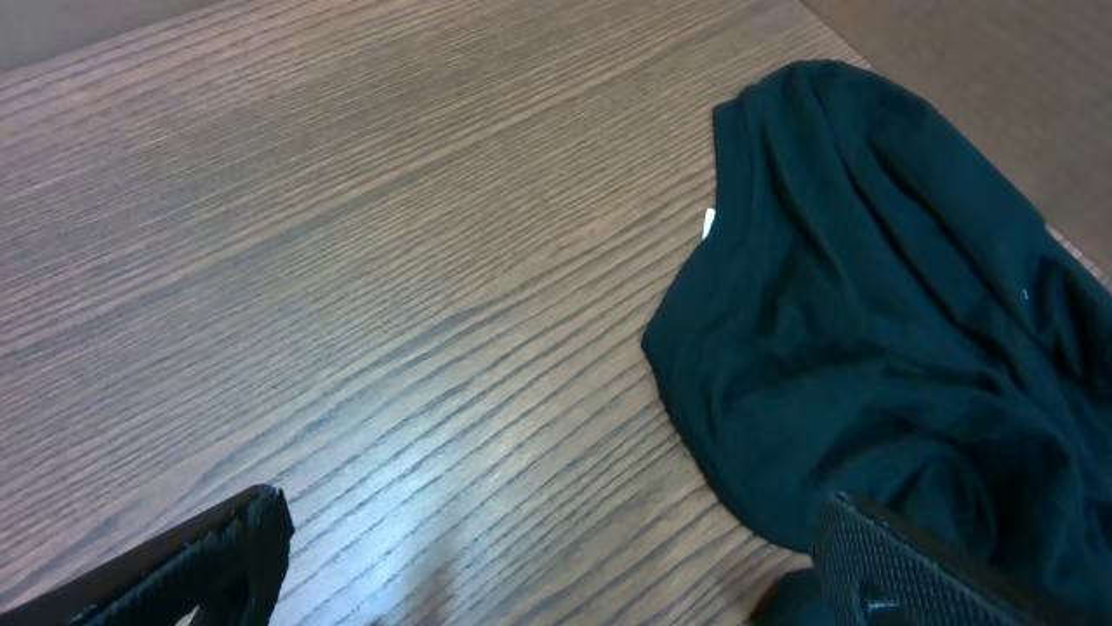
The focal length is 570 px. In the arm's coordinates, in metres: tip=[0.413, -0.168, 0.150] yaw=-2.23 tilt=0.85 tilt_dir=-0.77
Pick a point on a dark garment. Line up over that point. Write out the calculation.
Dark garment: at (878, 336)
Going straight down, the gripper lands at: (504, 540)
Offset right in the image ≈ 0.177 m
Offset up in the image ≈ 0.094 m
Image right, in the arm's axes = (cos(yaw), sin(yaw)) = (cos(-2.23), sin(-2.23)) = (-0.612, -0.790)
Image up, in the arm's axes = (-sin(yaw), cos(yaw)) = (0.790, -0.612)
Move = offset right × image right + offset up × image up = 0.177 × (-0.612, -0.790) + 0.094 × (0.790, -0.612) = (-0.034, -0.197) m
New position = tip + move = (0.413, -0.168) + (-0.034, -0.197) = (0.379, -0.365) m
Distance to move = √((-0.034)² + (-0.197)²) = 0.200 m
Lined up before the move (within 0.02 m)? 0.200 ≥ 0.02, so no
